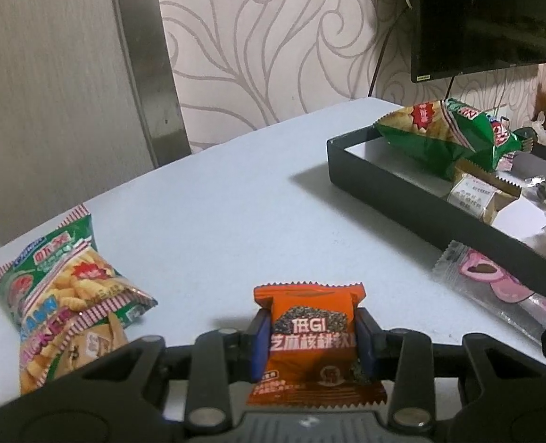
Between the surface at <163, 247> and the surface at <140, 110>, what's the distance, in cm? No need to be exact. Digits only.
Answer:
24
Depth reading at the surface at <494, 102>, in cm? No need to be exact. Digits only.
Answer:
91
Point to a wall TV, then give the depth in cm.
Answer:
<484, 3>, 59 centimetres
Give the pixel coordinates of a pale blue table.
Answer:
<220, 204>
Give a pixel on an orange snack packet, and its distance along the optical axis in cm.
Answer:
<311, 318>, 14 centimetres
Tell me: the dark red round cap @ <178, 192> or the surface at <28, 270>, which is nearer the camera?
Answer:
No dark red round cap visible.
